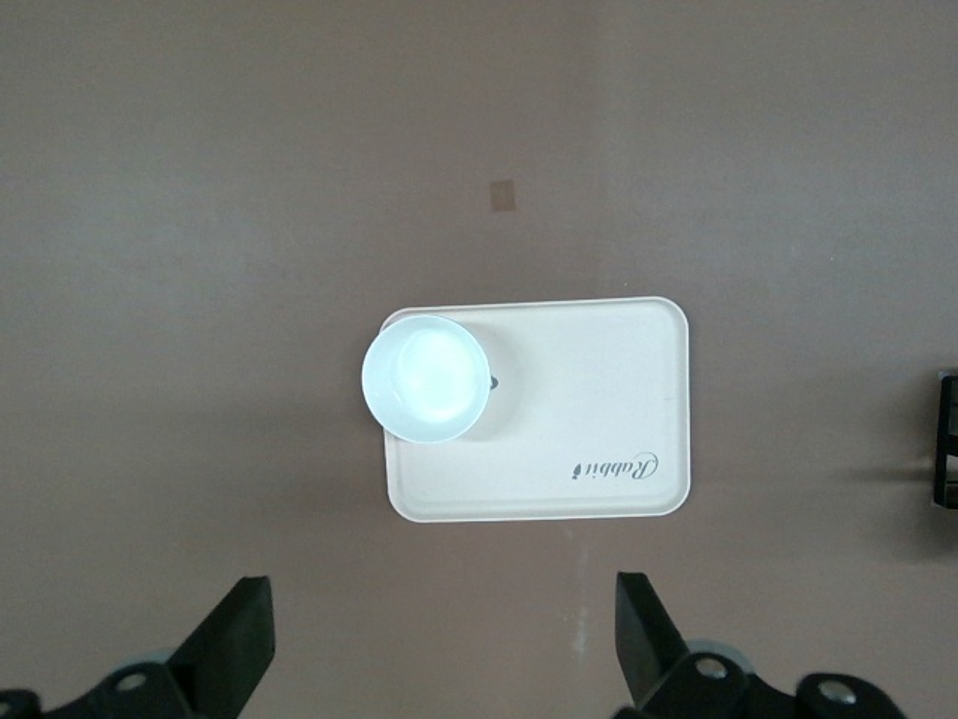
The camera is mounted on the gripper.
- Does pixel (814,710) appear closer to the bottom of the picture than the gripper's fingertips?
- Yes
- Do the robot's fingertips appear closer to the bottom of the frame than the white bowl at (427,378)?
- Yes
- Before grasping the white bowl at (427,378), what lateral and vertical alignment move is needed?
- Left by 46mm; up by 14mm
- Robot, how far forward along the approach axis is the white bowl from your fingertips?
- 412mm
